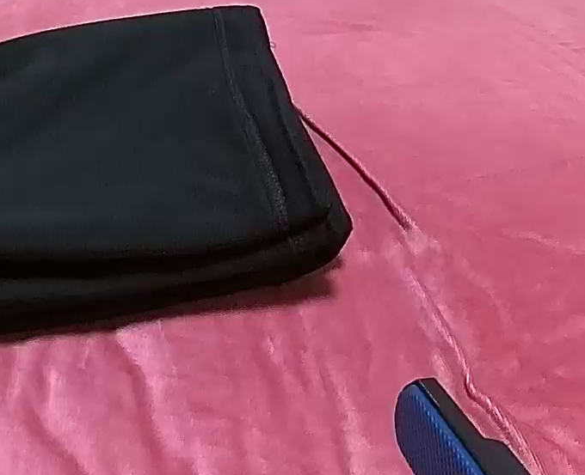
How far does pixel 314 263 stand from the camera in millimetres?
267

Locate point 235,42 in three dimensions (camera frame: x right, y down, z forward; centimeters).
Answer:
(-3.4, -12.7, 32.6)

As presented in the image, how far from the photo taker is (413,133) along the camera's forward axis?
1.327 feet

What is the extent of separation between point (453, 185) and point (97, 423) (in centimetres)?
27.2

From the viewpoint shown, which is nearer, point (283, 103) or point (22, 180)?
point (22, 180)

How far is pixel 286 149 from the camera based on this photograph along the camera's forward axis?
0.266 meters

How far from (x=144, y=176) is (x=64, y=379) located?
0.107m

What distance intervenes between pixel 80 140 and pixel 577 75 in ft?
1.819

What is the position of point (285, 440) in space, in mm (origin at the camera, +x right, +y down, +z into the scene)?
(0, 88, 218)

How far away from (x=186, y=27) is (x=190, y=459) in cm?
27.0

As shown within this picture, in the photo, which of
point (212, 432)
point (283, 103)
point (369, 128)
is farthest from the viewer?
point (369, 128)

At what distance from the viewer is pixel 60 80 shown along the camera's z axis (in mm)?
294

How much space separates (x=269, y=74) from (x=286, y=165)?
0.259 ft

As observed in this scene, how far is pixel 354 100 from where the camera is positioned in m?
0.441

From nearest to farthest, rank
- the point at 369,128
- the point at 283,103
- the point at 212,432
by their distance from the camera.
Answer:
the point at 212,432 < the point at 283,103 < the point at 369,128

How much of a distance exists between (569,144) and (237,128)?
1.014ft

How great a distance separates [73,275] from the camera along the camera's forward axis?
22.8cm

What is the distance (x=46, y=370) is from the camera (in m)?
0.231

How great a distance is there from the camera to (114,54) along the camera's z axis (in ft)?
1.021

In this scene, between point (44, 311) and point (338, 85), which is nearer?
point (44, 311)

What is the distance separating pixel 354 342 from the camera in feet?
0.852

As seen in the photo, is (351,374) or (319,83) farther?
(319,83)

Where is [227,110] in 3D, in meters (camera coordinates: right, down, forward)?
(-0.035, -0.070, 0.283)
